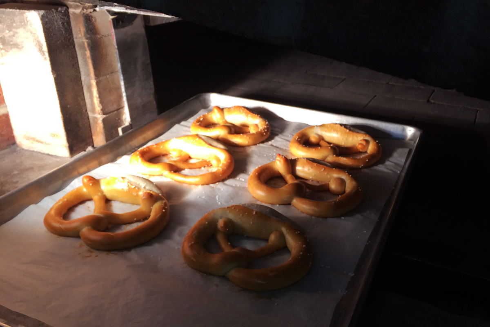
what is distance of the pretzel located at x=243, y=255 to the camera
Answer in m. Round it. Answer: 0.57m.
